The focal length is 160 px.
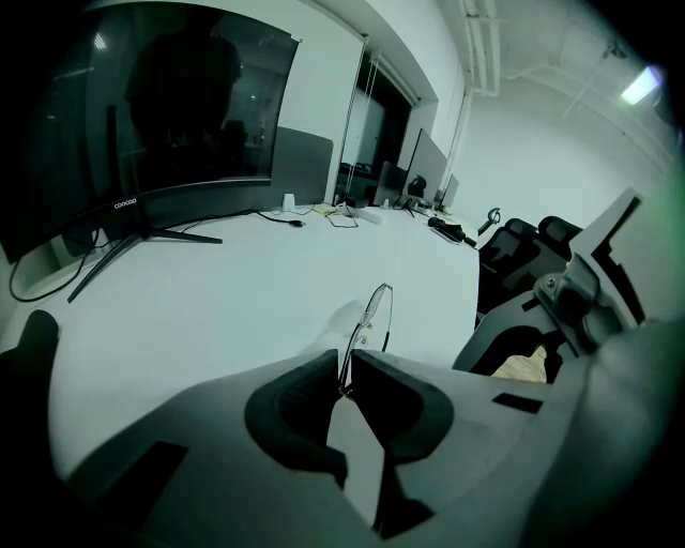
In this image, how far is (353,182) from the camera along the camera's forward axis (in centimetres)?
112.7

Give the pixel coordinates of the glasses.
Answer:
[370,322]

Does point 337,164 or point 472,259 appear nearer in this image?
point 472,259

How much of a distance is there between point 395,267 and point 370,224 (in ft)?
0.937

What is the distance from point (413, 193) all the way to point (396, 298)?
3.074 ft

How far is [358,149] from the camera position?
113.4 cm

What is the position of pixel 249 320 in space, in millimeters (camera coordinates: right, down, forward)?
(-113, 56, 176)

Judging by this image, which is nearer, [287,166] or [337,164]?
[287,166]

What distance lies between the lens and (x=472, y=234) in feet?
3.589

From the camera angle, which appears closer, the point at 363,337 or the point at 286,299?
the point at 363,337

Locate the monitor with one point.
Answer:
[140, 118]

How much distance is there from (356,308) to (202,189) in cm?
37.9

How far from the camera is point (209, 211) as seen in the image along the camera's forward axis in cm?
34.9

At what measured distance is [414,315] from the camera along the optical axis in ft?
0.783

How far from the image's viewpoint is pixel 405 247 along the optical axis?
1.512 ft

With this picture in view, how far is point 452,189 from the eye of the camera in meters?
1.637

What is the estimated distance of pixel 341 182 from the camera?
40.50 inches

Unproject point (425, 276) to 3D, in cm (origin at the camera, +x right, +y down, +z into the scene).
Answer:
(18.7, 0.5, 34.5)

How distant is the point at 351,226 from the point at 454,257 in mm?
378
